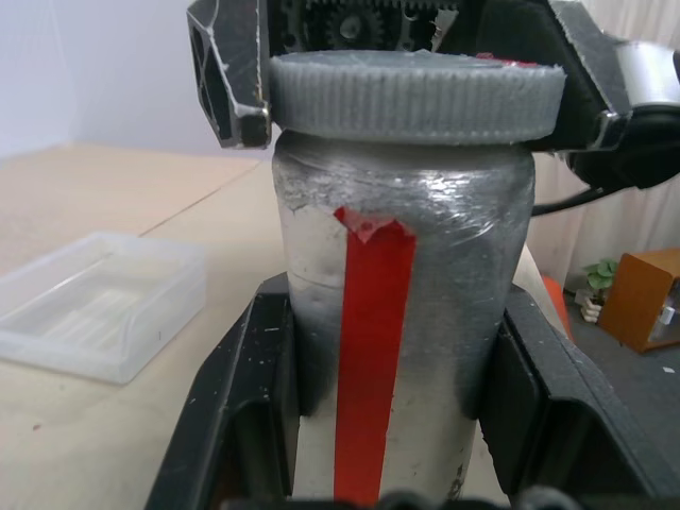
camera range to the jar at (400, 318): 6.3 cm
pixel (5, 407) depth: 20.6 cm
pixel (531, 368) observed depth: 6.4 cm
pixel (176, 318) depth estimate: 27.3 cm
